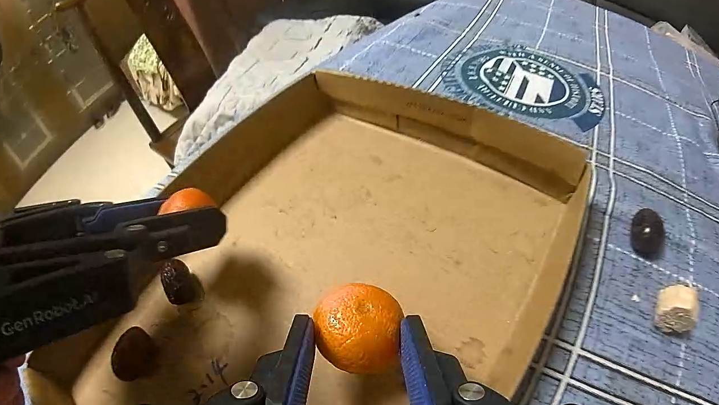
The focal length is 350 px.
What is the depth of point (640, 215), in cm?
14.7
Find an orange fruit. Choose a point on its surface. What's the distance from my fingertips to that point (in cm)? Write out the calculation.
Where the fingertips would meet: pixel (355, 330), depth ≈ 12.9 cm
Orange fruit: pixel (356, 321), depth ≈ 11.7 cm
Ahead = object depth - fingertip depth = 11.7 - 12.9 = -1.2 cm
Right of the fingertips ≈ 0.0 cm
Down from the fingertips ≈ -0.7 cm
Total distance = √(ahead² + right² + down²) = √((-1.2)² + 0.0² + (-0.7)²) = 1.4 cm
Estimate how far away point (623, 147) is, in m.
0.194
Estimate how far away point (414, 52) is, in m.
0.298
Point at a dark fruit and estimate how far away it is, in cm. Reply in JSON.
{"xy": [648, 233], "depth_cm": 14.0}
